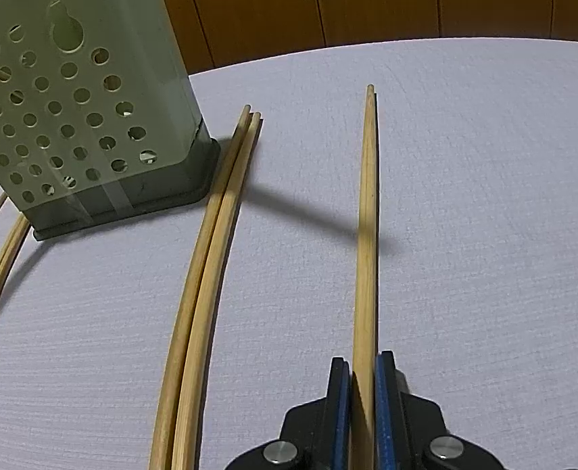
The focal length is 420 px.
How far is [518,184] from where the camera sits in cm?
17.1

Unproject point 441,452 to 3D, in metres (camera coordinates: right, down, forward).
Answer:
(0.028, 0.042, 0.068)

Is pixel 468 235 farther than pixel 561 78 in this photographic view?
No

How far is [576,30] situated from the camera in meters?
1.11

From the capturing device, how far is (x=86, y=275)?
0.663 feet

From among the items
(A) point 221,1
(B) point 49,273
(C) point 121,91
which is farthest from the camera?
(A) point 221,1

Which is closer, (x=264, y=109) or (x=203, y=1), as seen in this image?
(x=264, y=109)

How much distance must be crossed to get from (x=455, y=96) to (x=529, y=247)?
0.430ft

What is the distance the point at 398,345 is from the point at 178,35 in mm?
1402

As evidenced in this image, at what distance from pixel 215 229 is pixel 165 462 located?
10.8 cm

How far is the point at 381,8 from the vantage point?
117.9cm

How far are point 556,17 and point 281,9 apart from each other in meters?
0.95

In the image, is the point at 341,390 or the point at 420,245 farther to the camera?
the point at 420,245

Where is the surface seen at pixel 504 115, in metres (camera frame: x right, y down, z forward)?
(0.122, -0.072, 0.212)

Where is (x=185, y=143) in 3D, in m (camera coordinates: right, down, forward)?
(-0.054, -0.047, 0.206)

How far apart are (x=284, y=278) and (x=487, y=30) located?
141.2 cm

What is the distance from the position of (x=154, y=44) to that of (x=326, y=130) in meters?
0.11

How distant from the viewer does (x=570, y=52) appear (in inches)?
10.39

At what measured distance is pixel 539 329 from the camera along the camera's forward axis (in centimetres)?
12.1

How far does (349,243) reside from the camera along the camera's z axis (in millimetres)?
171

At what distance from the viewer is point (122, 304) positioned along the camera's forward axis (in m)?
0.18

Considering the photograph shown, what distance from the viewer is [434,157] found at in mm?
198

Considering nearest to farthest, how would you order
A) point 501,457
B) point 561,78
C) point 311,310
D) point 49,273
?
point 501,457 → point 311,310 → point 49,273 → point 561,78
